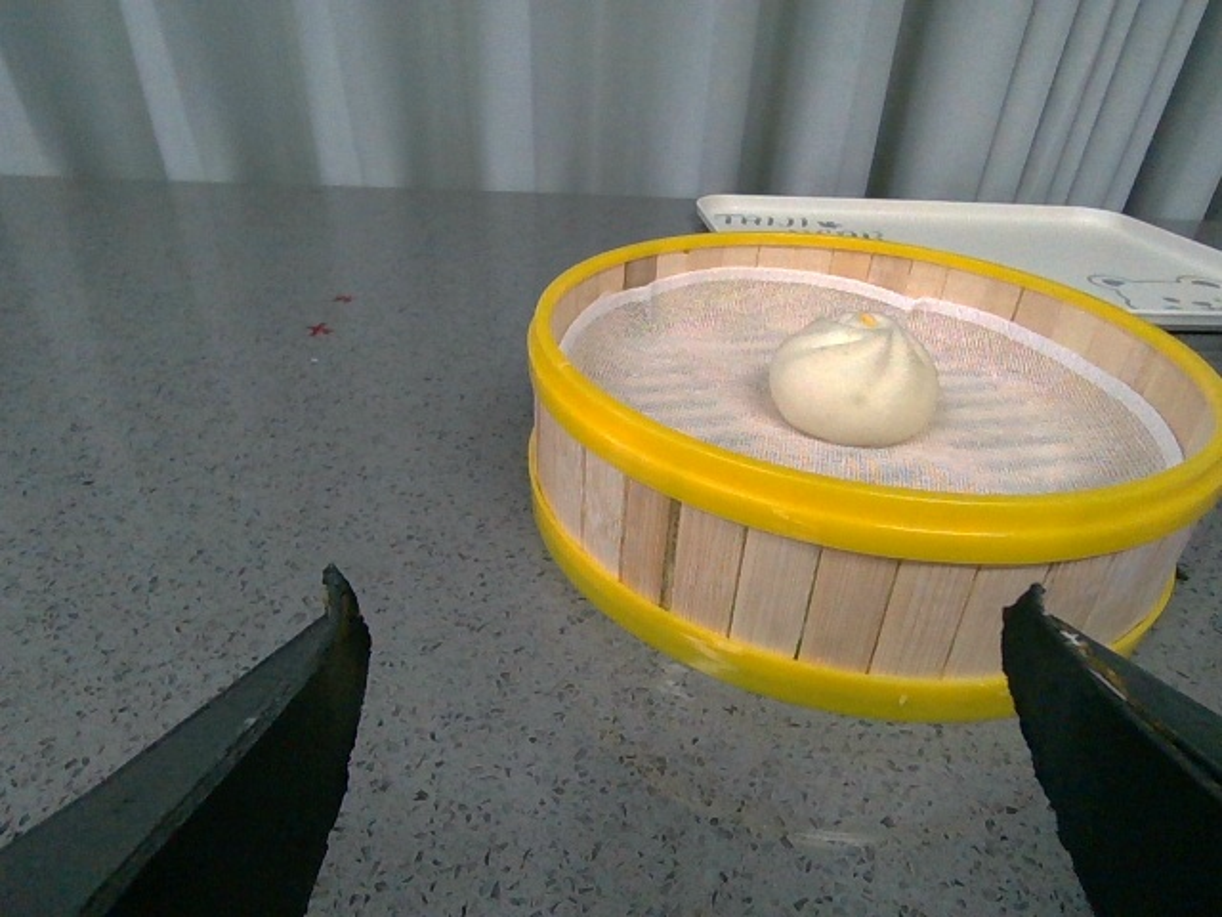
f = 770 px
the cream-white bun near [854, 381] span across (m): 0.057
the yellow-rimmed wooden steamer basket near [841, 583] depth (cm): 17.8
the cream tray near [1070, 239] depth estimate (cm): 63.1
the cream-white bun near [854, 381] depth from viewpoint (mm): 250
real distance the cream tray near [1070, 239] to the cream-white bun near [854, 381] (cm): 51.4
